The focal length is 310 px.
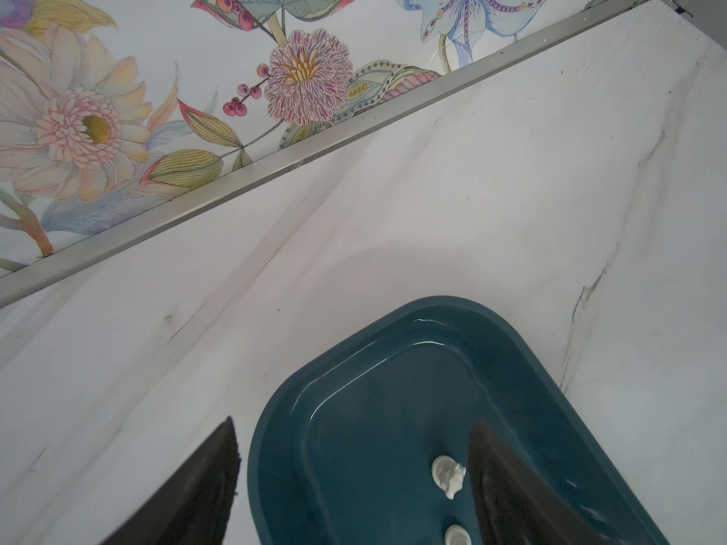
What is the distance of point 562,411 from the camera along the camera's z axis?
0.16 m

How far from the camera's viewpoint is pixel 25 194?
24.1cm

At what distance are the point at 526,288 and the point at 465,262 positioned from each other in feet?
0.17

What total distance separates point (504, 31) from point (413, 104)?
0.15m

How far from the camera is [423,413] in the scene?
0.723ft

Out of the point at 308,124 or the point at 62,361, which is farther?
the point at 308,124

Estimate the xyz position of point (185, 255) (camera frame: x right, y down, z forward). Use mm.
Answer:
(-159, -14, 267)

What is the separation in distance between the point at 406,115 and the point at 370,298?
7.39 inches

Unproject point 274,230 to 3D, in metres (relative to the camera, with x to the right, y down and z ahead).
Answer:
(-0.081, -0.036, 0.272)

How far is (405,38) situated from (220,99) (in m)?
0.19

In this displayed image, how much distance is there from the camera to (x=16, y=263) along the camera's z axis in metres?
0.28

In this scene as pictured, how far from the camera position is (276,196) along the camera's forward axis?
28.3 centimetres

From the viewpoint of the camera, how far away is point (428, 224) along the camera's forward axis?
27.1 centimetres

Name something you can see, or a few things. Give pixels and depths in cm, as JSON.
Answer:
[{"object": "white knight", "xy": [449, 473], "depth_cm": 20.1}]

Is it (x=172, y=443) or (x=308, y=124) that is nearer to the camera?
(x=172, y=443)

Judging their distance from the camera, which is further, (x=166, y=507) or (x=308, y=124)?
(x=308, y=124)

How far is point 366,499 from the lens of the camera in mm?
205

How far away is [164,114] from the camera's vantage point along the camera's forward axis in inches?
9.74
